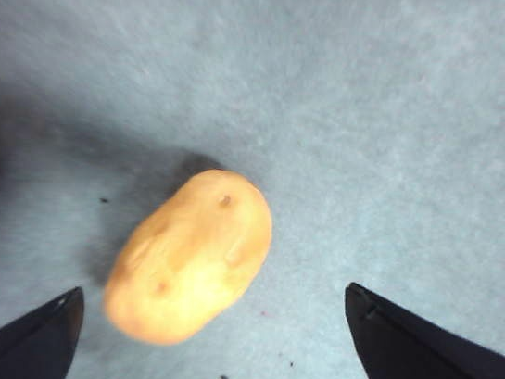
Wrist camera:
The real width of the potato is roughly 5.8 cm.
The true length of the potato, not its pixel size, is 9.5 cm.
The distance between the camera and the potato comes out to 18.8 cm.
